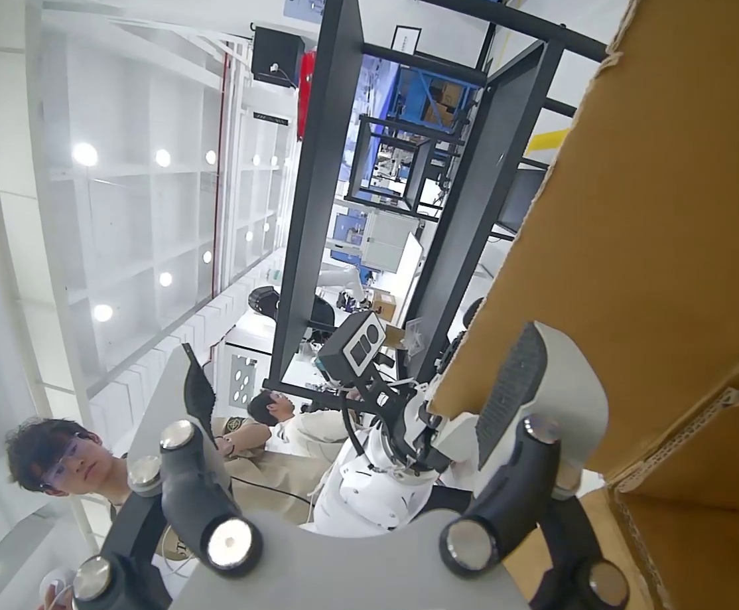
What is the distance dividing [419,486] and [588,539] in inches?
11.29

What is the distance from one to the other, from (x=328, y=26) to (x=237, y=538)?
1.977 feet

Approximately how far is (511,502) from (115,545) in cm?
8.3

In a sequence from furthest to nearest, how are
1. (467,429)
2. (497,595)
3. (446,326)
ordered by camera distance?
(446,326)
(467,429)
(497,595)

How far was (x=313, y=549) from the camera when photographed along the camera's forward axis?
0.196ft

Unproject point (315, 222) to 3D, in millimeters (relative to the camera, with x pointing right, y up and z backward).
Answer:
(-117, 164, -669)

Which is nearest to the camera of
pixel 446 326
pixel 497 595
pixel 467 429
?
pixel 497 595

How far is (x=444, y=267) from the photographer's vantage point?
73.4 cm

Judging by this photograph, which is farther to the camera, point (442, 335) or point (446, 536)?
point (442, 335)

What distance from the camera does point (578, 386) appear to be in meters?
0.07

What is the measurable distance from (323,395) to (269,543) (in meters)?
0.69

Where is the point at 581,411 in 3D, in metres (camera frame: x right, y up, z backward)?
(0.049, -0.025, -0.074)

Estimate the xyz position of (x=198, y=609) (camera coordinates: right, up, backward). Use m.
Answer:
(-0.031, -0.055, -0.054)

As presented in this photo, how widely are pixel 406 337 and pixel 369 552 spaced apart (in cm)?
75.6

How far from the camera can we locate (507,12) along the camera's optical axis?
1.409 ft

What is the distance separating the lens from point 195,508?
0.210 feet

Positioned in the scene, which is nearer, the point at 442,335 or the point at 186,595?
the point at 186,595

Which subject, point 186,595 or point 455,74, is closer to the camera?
point 186,595

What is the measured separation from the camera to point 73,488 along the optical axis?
0.68 m

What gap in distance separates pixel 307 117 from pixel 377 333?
0.40 metres

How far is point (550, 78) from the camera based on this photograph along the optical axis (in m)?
0.46

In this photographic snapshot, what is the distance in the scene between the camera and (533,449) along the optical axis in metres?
0.07

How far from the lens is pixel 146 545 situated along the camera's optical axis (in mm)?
68
